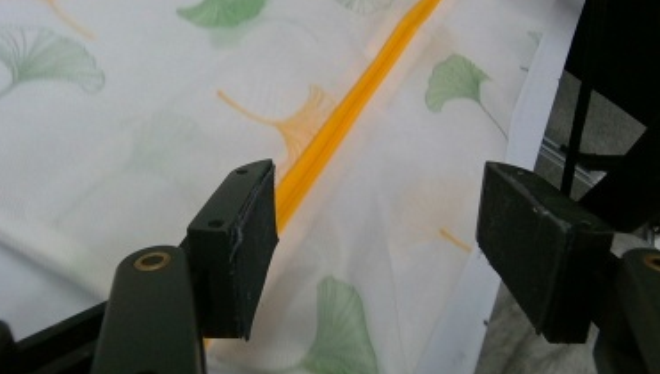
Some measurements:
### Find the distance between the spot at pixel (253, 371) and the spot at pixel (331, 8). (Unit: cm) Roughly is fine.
About 20 cm.

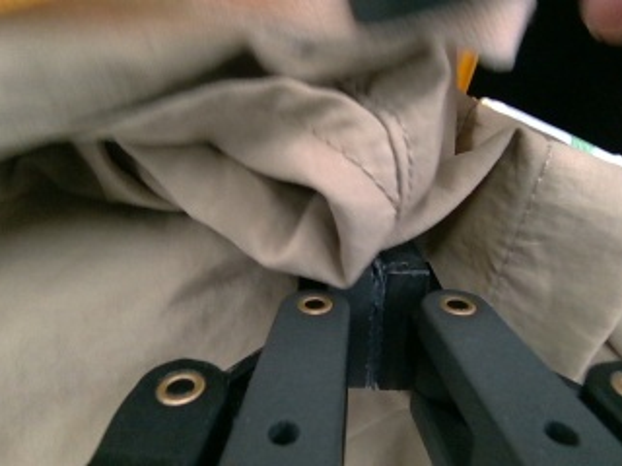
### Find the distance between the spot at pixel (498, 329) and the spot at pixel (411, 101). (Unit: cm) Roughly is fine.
About 6 cm.

